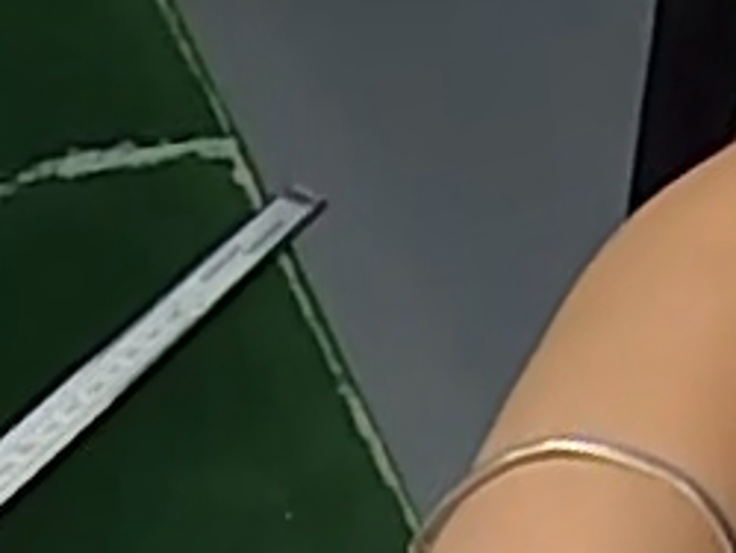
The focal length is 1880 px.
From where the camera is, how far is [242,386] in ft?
1.81

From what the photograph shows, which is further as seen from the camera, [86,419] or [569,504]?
[86,419]

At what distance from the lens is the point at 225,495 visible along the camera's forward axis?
520 millimetres

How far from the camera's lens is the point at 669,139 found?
0.77 metres

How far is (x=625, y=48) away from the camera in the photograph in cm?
74.2

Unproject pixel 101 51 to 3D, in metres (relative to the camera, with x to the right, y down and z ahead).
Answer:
(-0.105, -0.089, 0.743)

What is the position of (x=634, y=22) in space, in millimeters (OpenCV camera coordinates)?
(100, -96, 733)

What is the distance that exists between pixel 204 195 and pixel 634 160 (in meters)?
0.22

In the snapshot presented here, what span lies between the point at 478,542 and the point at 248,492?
213 millimetres

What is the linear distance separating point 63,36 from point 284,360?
0.784 feet

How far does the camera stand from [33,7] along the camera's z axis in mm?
748

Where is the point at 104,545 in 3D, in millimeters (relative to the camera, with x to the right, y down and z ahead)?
(-71, 73, 502)

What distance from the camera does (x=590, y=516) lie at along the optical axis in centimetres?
31.4

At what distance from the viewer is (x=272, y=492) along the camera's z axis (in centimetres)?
52.2

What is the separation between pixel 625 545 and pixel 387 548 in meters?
0.20

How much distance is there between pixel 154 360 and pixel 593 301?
7.87 inches

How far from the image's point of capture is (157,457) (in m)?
0.53

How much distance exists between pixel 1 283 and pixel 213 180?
8.2cm

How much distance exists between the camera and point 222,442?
53.4 centimetres
